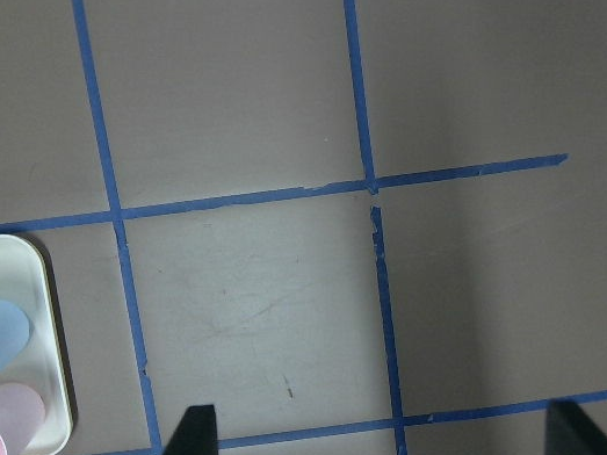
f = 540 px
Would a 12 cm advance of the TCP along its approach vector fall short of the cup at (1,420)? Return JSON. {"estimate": true}
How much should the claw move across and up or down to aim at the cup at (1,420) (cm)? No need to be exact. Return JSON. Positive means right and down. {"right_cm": -30, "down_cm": 15}
